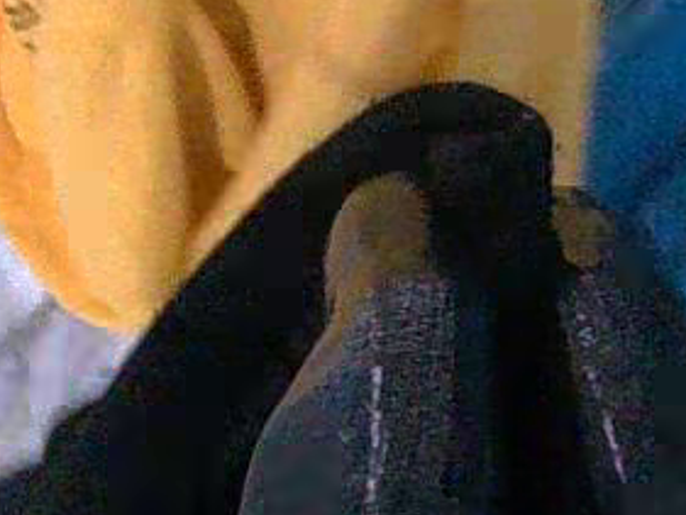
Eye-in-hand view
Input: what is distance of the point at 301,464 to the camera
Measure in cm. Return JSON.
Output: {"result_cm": 6}
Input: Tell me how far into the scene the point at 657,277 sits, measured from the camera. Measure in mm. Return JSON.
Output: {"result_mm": 74}
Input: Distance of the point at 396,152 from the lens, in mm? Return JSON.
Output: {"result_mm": 98}
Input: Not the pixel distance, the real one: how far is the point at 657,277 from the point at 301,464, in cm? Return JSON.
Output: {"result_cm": 3}
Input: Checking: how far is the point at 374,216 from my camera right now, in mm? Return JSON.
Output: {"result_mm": 84}
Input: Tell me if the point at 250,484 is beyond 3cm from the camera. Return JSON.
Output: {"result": true}
